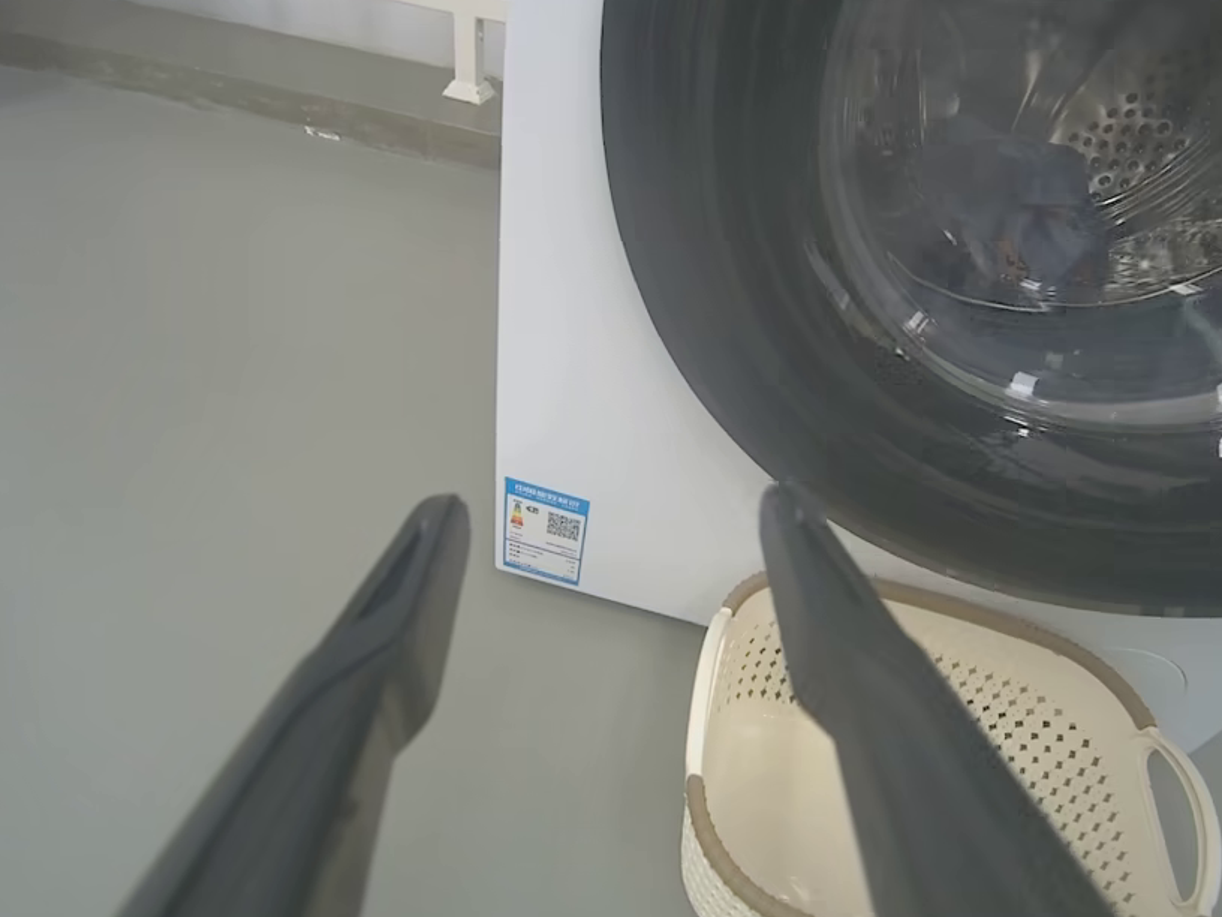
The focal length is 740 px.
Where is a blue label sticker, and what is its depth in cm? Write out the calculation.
Position in the image: (545, 532)
Opposite edges: (505, 527), (584, 537)
Apparent size = sqrt((584 - 505)^2 + (537 - 527)^2) = 80 px
True size: about 6.2 cm
Depth = focal length * true size / apparent size = 740 * 6.2 / 80 = 57.4 cm
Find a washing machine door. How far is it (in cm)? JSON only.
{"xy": [712, 352], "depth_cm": 37.5}
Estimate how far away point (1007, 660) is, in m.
0.48
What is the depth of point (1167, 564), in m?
0.38
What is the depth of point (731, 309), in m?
0.36
